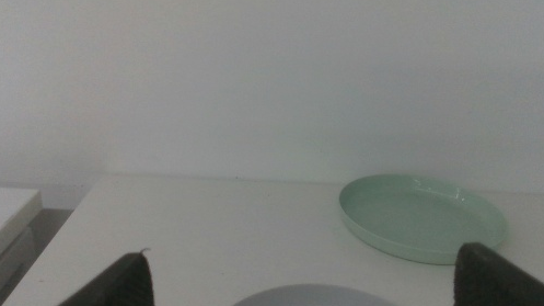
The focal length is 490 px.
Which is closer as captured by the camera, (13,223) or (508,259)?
(508,259)

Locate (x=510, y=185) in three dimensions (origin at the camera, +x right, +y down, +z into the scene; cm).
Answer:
(32.4, 4.5, 66.1)

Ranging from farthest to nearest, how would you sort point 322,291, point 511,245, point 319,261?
point 511,245 > point 319,261 > point 322,291

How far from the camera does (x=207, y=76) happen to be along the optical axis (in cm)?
60.8

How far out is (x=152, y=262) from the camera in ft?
1.56

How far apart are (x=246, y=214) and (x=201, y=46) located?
0.675 ft

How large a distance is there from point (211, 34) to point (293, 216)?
9.22 inches

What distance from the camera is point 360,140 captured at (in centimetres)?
64.1

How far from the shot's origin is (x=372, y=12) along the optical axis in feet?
1.90

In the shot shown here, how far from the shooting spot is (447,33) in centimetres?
58.7

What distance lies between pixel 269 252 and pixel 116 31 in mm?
315

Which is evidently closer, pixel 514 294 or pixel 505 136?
pixel 514 294

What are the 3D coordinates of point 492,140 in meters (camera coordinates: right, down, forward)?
(0.287, -0.016, 0.638)

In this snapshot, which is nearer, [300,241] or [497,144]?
[300,241]

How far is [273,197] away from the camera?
60.8cm

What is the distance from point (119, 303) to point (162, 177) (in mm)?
568

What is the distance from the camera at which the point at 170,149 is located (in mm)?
644

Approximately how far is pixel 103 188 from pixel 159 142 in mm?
88

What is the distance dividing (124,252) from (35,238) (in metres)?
0.20

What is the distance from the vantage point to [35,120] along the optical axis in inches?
24.89

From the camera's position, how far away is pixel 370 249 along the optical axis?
0.51m

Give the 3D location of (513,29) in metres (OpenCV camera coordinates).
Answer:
(0.288, -0.148, 0.583)

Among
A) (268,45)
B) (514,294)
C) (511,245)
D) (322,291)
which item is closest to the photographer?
(514,294)
